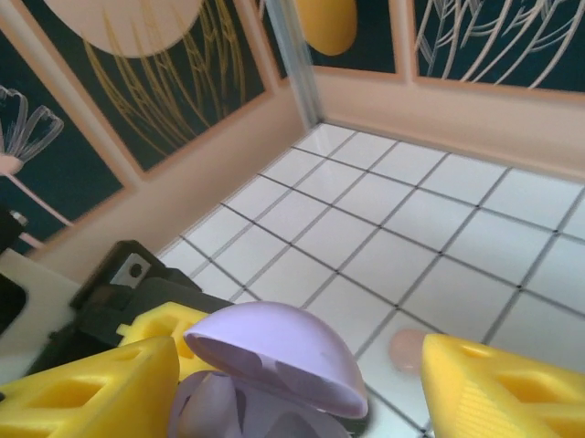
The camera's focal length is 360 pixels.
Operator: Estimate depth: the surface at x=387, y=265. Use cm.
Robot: Roughly 50 cm.
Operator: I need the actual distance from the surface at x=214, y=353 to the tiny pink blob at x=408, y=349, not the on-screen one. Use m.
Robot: Just about 0.34 m.
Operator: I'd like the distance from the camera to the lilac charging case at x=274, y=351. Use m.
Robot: The camera is 0.08 m from the lilac charging case at x=274, y=351.
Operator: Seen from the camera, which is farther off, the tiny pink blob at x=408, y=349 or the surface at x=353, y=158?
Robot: Farther: the surface at x=353, y=158
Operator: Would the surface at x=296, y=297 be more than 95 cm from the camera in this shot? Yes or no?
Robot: no
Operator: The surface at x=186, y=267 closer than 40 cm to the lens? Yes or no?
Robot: no
